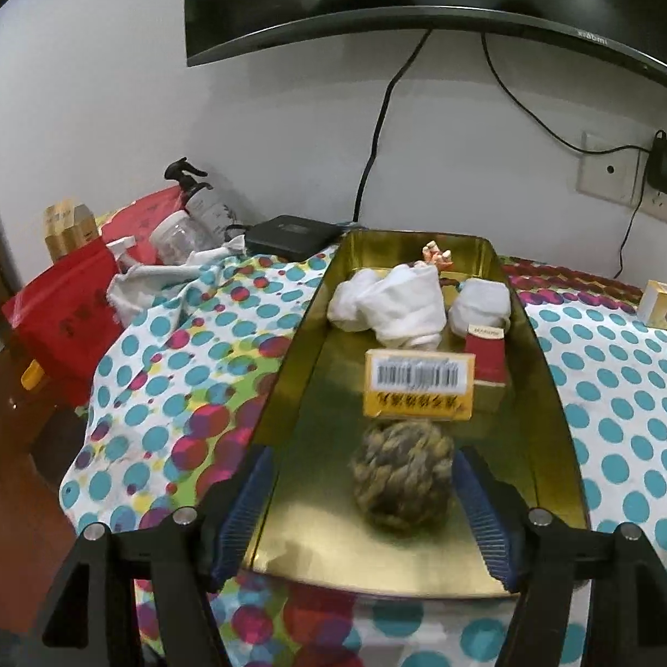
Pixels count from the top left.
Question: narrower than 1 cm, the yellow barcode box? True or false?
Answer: false

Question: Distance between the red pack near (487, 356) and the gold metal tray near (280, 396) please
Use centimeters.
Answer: 13.6 cm

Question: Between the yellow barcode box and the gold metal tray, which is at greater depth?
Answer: the gold metal tray

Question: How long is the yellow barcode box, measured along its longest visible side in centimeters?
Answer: 5.0 cm

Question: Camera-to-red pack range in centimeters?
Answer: 21.6 cm

